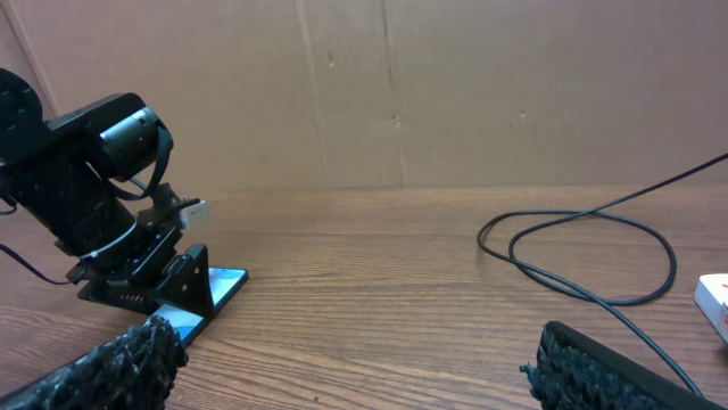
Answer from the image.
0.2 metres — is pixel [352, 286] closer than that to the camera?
No.

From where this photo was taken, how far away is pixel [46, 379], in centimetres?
Close to 6.1 centimetres.

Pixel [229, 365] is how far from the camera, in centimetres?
34.4 centimetres or so.

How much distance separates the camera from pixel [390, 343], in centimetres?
Roughly 33.8 centimetres from the viewpoint.

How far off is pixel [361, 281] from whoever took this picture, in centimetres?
42.7 centimetres.

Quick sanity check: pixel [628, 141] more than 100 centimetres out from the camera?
No.

